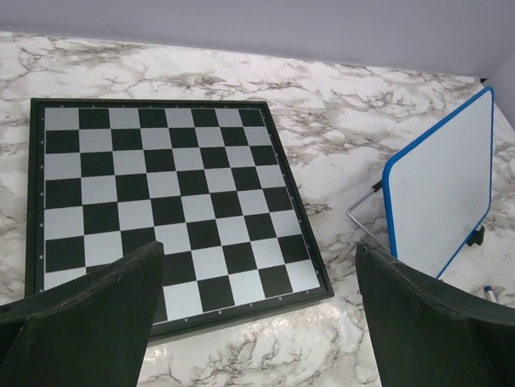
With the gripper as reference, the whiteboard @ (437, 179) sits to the right.
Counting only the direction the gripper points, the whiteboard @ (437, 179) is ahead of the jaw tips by 20.7 centimetres.
